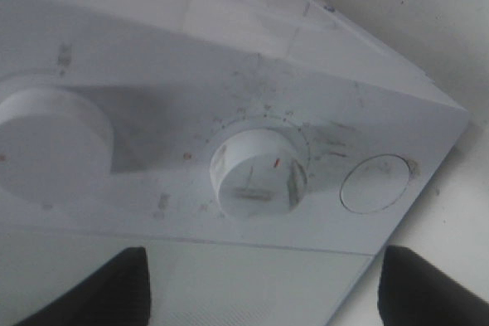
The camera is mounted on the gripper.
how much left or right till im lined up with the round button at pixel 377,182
The horizontal offset in the image from the tool tip to the round button at pixel 377,182 is 56 mm to the right.
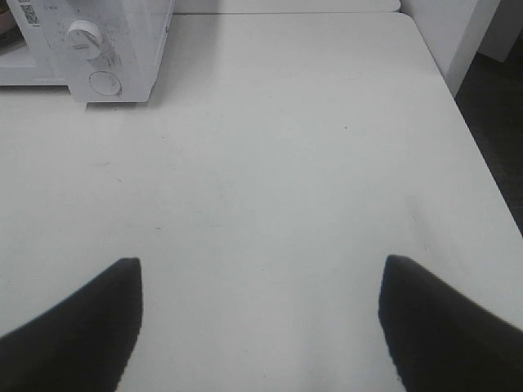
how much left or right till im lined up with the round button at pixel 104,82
The horizontal offset in the image from the tool tip to the round button at pixel 104,82 is 179 mm to the left.
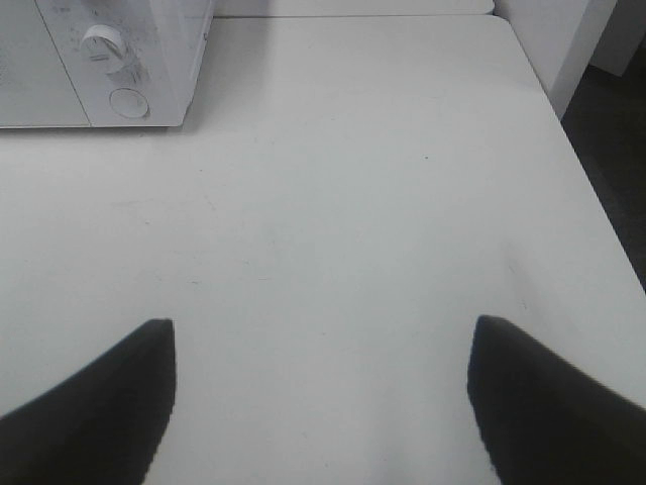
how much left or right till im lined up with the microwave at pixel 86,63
The horizontal offset in the image from the tool tip to the microwave at pixel 86,63 is 205 mm to the left.
